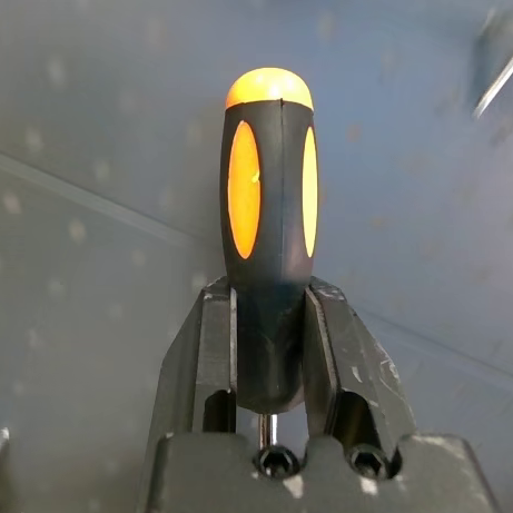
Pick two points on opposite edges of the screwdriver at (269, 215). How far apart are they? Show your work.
Actual size ~ 9.0 cm
Edges: (269, 68), (269, 413)
Size in pixels = 413 - 68 = 345 px
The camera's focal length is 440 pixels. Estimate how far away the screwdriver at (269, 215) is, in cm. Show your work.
Depth = focal length * actual size / size in pixels = 440 * 9.0 / 345 = 11.5 cm
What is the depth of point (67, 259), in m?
0.167
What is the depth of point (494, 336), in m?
0.189
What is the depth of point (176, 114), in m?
0.152
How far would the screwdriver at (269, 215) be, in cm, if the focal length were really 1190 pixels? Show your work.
Depth = focal length * actual size / size in pixels = 1190 * 9.0 / 345 = 31.0 cm
